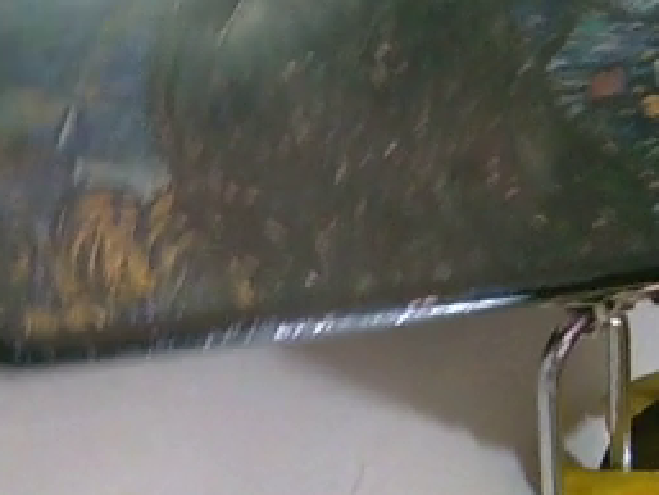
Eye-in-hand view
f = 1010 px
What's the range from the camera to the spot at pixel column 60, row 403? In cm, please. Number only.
20.0
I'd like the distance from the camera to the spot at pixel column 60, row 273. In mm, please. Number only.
116
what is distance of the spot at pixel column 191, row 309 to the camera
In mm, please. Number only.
124
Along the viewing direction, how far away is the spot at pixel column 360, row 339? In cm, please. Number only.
23.5
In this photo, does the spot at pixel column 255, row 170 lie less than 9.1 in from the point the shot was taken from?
yes
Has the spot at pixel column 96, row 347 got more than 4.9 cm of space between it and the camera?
yes
